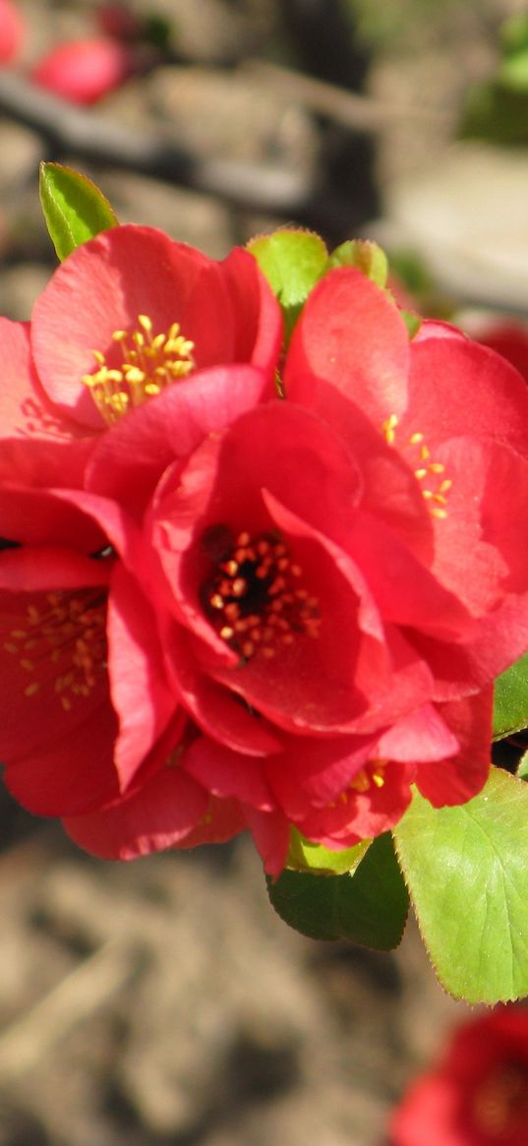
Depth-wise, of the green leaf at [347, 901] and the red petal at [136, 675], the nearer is the red petal.
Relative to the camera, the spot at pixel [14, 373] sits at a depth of 6.6 inches.
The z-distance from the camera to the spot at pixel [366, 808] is 6.3 inches.
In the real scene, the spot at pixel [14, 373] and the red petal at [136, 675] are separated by 1.3 inches, point to point.
